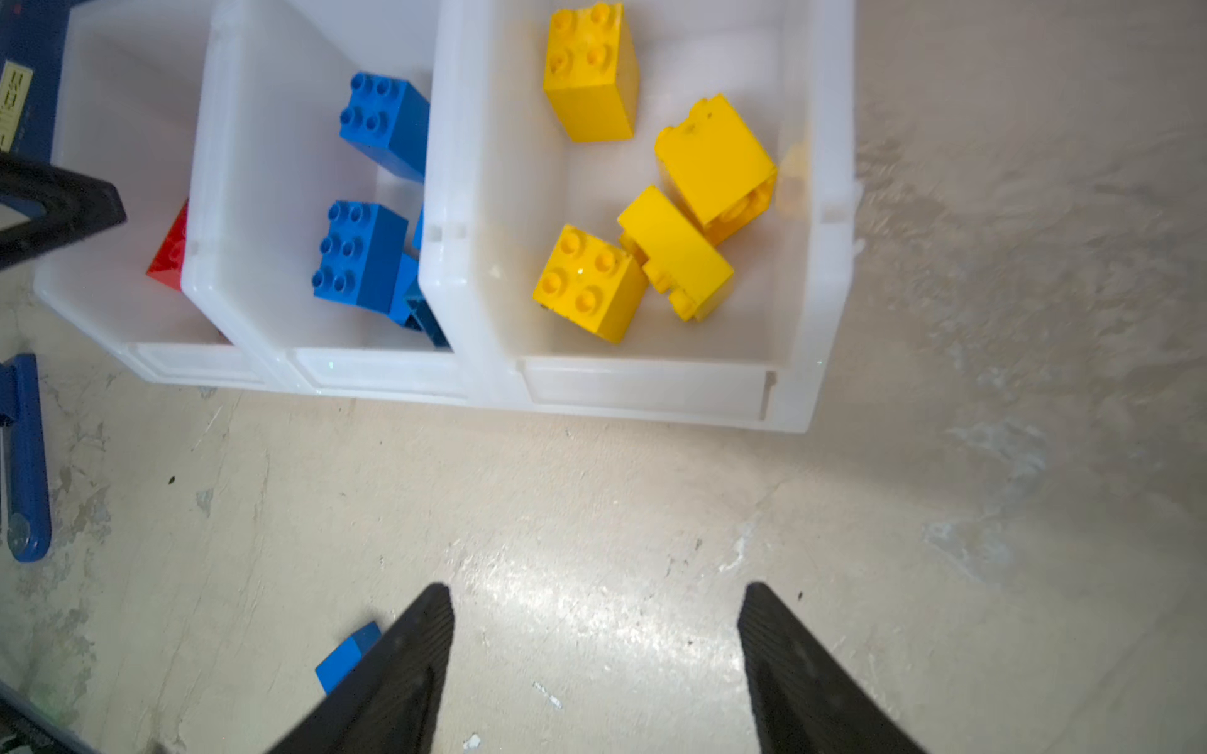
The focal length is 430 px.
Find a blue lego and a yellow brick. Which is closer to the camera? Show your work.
Blue lego: at (362, 244), depth ≈ 20.5 cm
Yellow brick: at (714, 163), depth ≈ 16.3 cm
Compare the depths: 16.3 < 20.5
Closer: yellow brick
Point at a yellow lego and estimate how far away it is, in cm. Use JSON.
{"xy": [593, 74], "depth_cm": 17.2}
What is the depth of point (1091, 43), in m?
0.159
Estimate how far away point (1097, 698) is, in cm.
14.6
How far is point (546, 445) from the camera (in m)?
0.212
